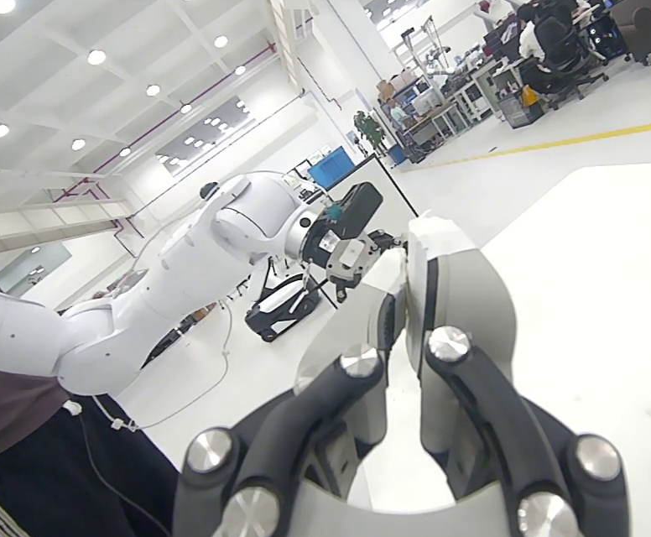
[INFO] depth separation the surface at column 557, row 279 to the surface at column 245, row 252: 4.4 inches
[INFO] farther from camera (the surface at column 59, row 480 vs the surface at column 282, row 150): the surface at column 282, row 150
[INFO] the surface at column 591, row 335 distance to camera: 14.7 inches
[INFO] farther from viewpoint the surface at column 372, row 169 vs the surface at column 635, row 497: the surface at column 372, row 169
